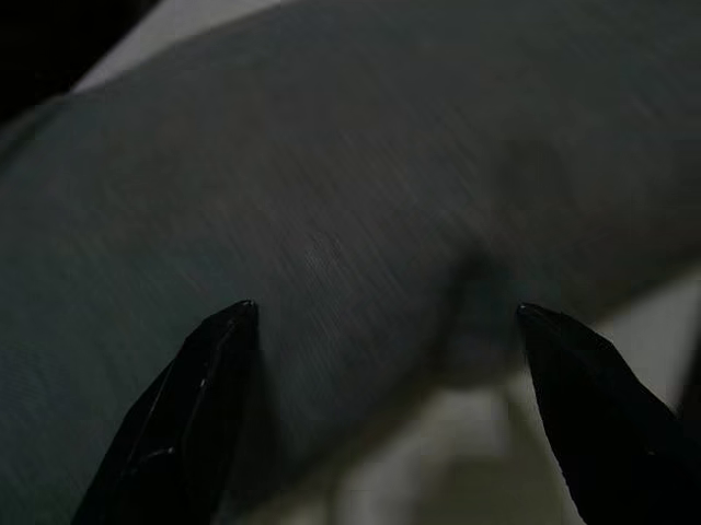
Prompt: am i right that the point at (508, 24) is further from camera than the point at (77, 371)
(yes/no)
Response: yes

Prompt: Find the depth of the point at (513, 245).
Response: 108 mm

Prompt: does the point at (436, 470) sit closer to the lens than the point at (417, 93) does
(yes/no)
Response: no

